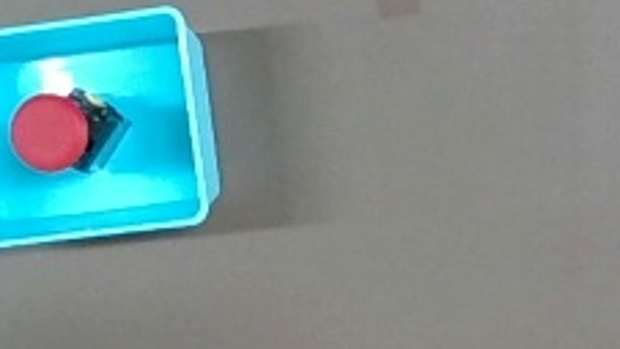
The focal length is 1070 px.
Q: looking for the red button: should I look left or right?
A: left
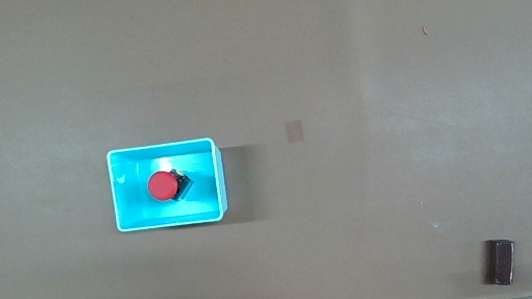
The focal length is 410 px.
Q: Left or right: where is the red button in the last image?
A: left
